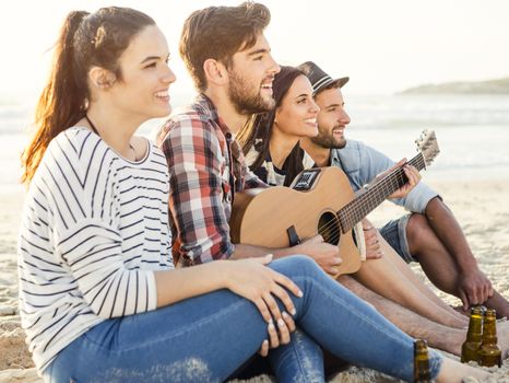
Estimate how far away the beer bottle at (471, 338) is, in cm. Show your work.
Edge pixels: (478, 306), (468, 362)
Physical size ≈ 24.6 cm
Apparent size = √((478 - 468)² + (362 - 306)²) = 57 px
Focal length ≈ 820 px
Depth = focal length · physical size / apparent size = 820 · 24.6 / 57 = 353.9 cm
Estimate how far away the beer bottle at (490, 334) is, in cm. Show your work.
Edge pixels: (490, 309), (489, 367)
Physical size ≈ 24.3 cm
Apparent size = √((490 - 489)² + (367 - 309)²) = 58 px
Depth = focal length · physical size / apparent size = 820 · 24.3 / 58 = 343.6 cm
